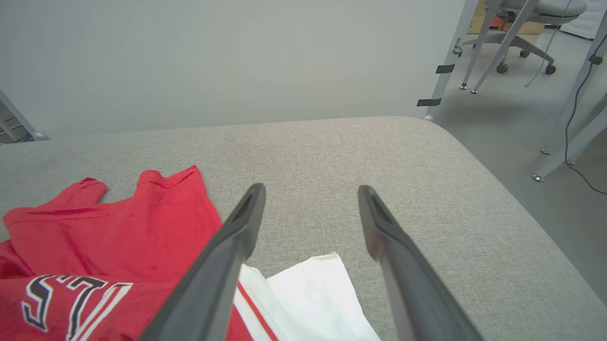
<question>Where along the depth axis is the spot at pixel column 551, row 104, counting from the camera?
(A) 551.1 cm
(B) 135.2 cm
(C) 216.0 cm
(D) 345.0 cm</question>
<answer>B</answer>
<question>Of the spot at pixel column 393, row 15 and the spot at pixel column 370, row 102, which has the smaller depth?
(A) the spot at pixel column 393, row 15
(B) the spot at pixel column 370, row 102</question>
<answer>A</answer>
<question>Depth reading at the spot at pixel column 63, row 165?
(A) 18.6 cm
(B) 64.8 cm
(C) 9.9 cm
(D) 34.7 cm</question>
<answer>D</answer>
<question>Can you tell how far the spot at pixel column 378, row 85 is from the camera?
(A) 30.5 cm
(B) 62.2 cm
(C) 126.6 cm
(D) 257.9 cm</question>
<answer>B</answer>
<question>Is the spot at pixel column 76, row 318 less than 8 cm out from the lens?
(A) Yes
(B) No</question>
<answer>B</answer>
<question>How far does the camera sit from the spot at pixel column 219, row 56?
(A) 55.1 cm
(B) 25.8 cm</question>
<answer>A</answer>
